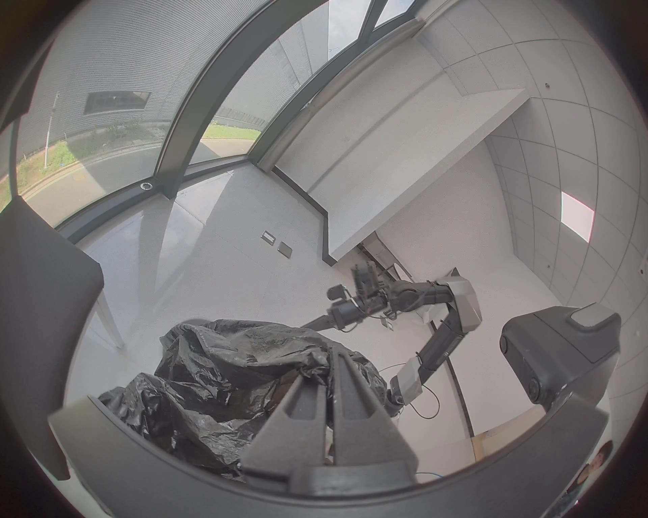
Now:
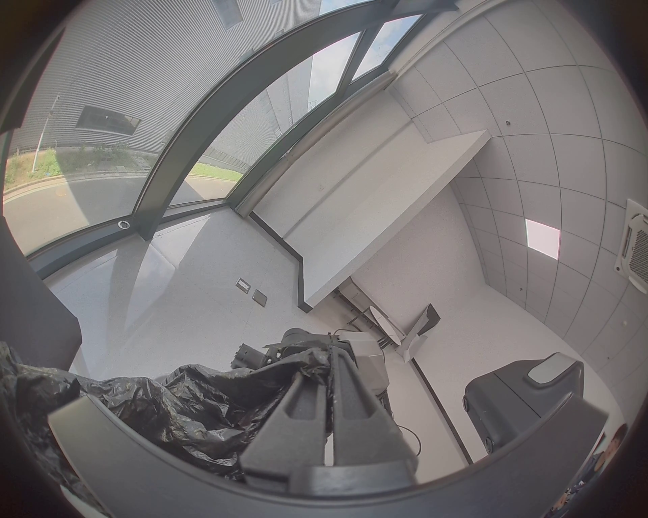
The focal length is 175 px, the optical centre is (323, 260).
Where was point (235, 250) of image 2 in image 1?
[259, 204]
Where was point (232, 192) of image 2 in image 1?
[253, 148]
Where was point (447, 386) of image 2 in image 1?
[462, 353]
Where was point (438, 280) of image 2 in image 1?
[465, 244]
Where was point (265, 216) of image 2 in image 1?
[289, 169]
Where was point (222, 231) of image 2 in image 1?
[245, 186]
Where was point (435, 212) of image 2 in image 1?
[468, 171]
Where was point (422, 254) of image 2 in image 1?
[451, 214]
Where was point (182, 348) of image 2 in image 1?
[210, 297]
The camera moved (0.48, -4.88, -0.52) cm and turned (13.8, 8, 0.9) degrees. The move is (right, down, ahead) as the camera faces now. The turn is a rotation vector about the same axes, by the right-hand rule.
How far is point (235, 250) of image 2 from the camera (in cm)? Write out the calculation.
Same point in image 1: (259, 204)
Lens distortion: small
Corrected for the turn = (259, 204) rotated by (-13.8, -8, -0.9) degrees = (233, 247)
Parallax in y = 247 − 250 = -3 px, too small to triangulate
Depth ≈ 152.5 cm
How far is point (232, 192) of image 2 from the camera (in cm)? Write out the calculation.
Same point in image 1: (253, 148)
Lens distortion: too large to triangulate
Depth ≈ 202.6 cm
